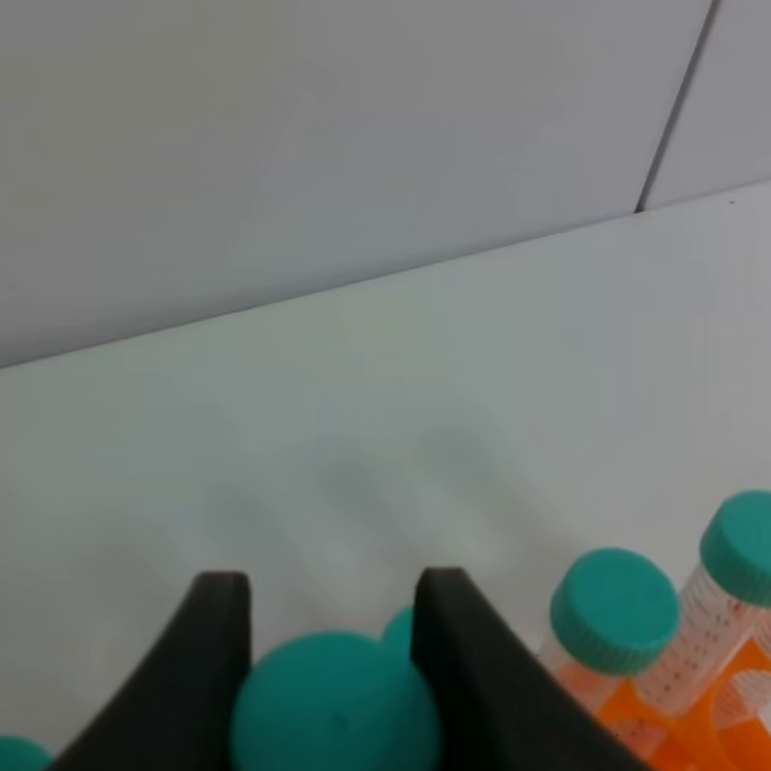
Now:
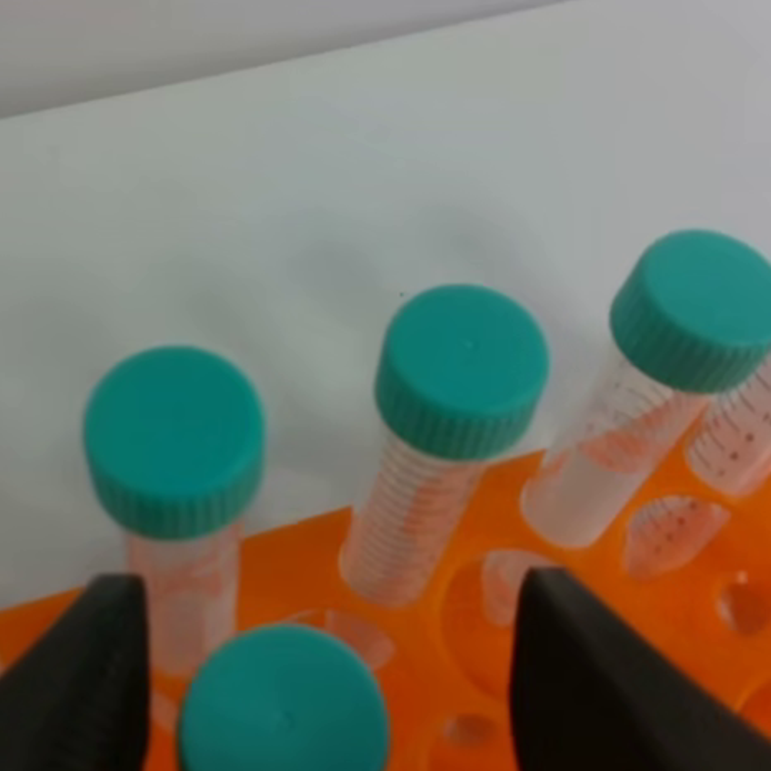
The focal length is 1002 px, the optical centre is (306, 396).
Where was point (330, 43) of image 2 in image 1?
[344, 279]
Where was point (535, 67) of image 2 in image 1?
[519, 300]
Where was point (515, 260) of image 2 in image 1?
[501, 478]
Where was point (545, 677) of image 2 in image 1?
on the gripper
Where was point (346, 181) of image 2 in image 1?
[357, 407]
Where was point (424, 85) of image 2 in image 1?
[424, 318]
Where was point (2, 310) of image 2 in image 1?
[68, 530]
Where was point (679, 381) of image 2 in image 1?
[598, 666]
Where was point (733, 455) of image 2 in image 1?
[663, 691]
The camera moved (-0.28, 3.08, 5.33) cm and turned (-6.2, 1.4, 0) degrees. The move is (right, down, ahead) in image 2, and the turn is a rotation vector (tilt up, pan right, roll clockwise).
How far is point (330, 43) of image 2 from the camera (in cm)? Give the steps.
Match in image 1: (344, 279)
Lens distortion: small
Without the rotation = (344, 279) rotated by (6.2, -1.4, 0) degrees = (320, 167)
Parallax in y = 167 - 43 = 124 px
Pixels from centre = 167 - 396 = -229 px
Depth = (focal length · move down - pixels from centre · move ahead) / parallax = (1002 · 3.08 - (-229) · 5.33) / 124 = (3086.16 - (-1220.57)) / 124 = 4306.73 / 124 = 34.7 cm
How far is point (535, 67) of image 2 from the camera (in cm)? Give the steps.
Match in image 1: (519, 300)
Lens distortion: small
Without the rotation = (519, 300) rotated by (6.2, -1.4, 0) degrees = (497, 190)
Parallax in y = 190 - 67 = 123 px
Pixels from centre = 190 - 396 = -206 px
Depth = (focal length · move down - pixels from centre · move ahead) / parallax = (1002 · 3.08 - (-206) · 5.33) / 123 = (3086.16 - (-1097.98)) / 123 = 4184.14 / 123 = 34.0 cm
